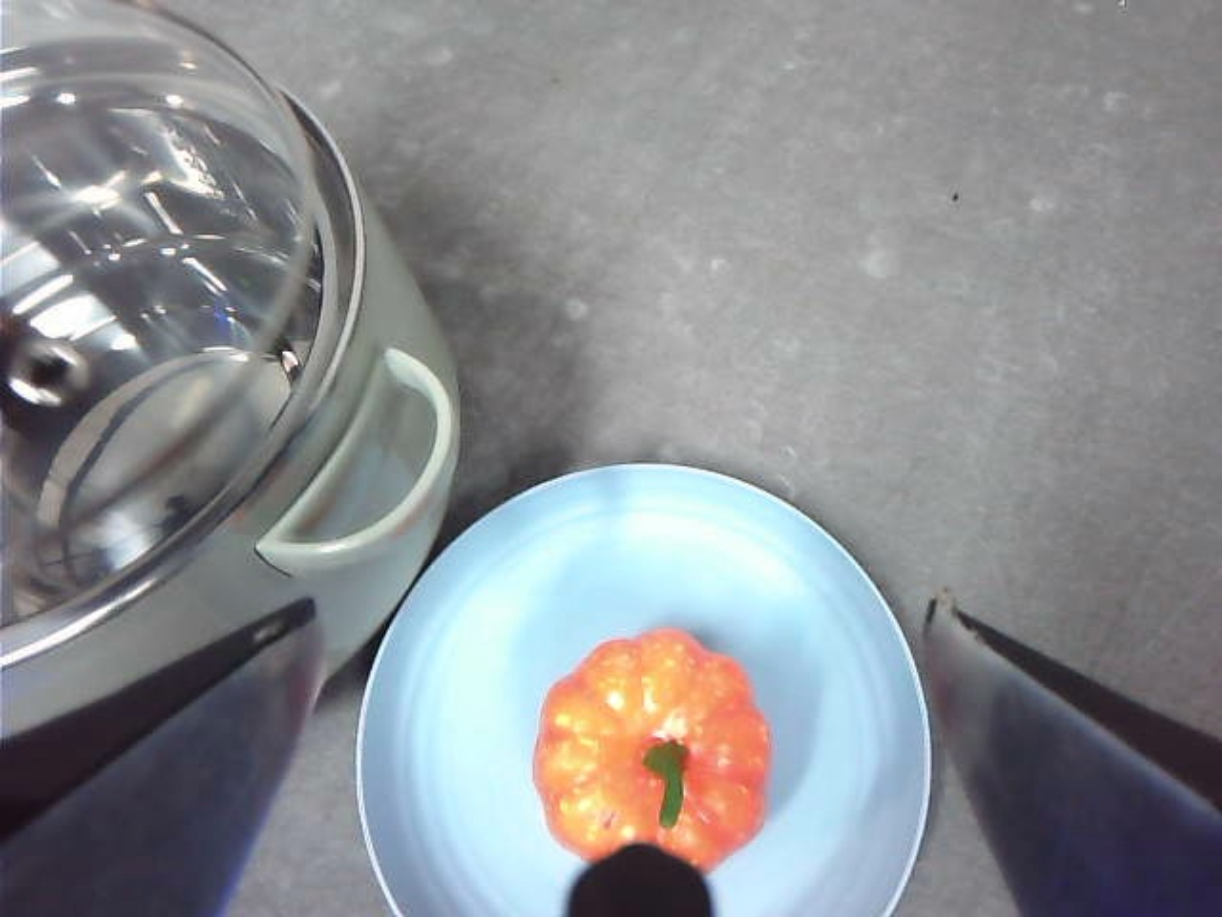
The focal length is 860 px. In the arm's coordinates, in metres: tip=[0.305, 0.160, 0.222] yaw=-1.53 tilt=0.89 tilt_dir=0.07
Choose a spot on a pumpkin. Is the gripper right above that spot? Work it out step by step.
Pumpkin: at (653, 751)
Where the gripper would land: (637, 785)
Offset right in the image ~ 0.005 m
Offset up in the image ~ 0.010 m
Image right, in the arm's axes = (cos(yaw), sin(yaw)) = (cos(-1.53), sin(-1.53)) = (0.041, -0.999)
Image up, in the arm's axes = (-sin(yaw), cos(yaw)) = (0.999, 0.041)
Move = offset right * image right + offset up * image up = 0.005 * (0.041, -0.999) + 0.010 * (0.999, 0.041) = (0.010, -0.005) m
New position = tip + move = (0.305, 0.160) + (0.010, -0.005) = (0.315, 0.155) m
Distance to move = sqrt(0.010**2 + (-0.005)**2) = 0.011 m
Lined up (within 0.02 m)? 0.011 < 0.02, so yes
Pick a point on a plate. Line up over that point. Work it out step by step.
Plate: at (480, 652)
Where the gripper would land: (637, 785)
Offset right in the image ~ -0.064 m
Offset up in the image ~ 0.058 m
Image right, in the arm's axes = (cos(yaw), sin(yaw)) = (cos(-1.53), sin(-1.53)) = (0.041, -0.999)
Image up, in the arm's axes = (-sin(yaw), cos(yaw)) = (0.999, 0.041)
Move = offset right * image right + offset up * image up = -0.064 * (0.041, -0.999) + 0.058 * (0.999, 0.041) = (0.055, 0.066) m
New position = tip + move = (0.305, 0.160) + (0.055, 0.066) = (0.360, 0.226) m
Distance to move = sqrt(0.055**2 + 0.066**2) = 0.086 m
Lined up to begin with (within 0.02 m)? 0.086 >= 0.02, so no
